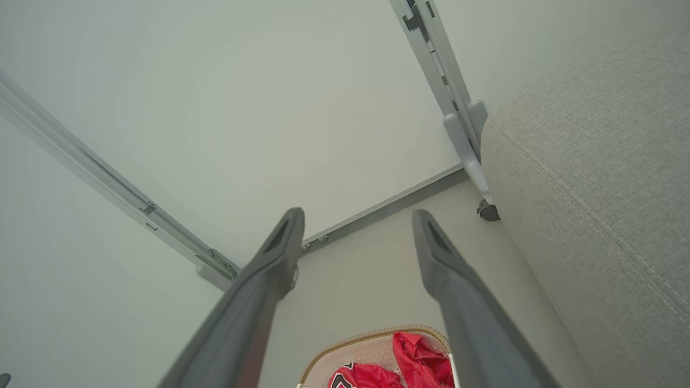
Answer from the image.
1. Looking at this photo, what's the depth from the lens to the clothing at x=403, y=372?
It's about 43.8 centimetres away.
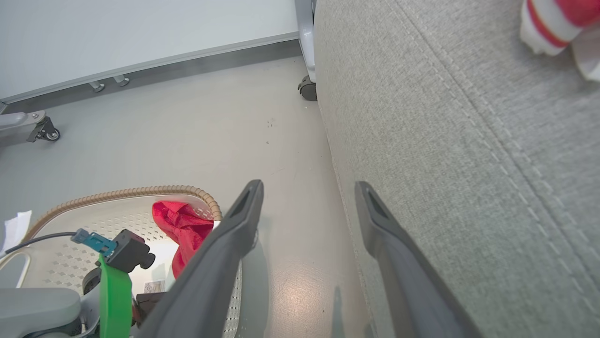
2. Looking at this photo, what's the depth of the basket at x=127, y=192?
It's about 31.6 centimetres away.
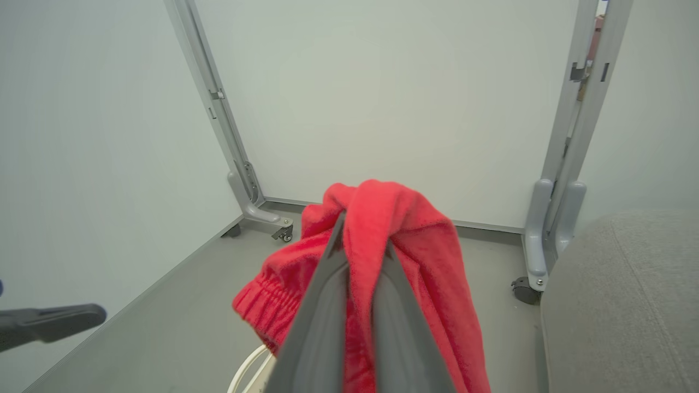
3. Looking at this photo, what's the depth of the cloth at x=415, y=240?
It's about 10.8 centimetres away.
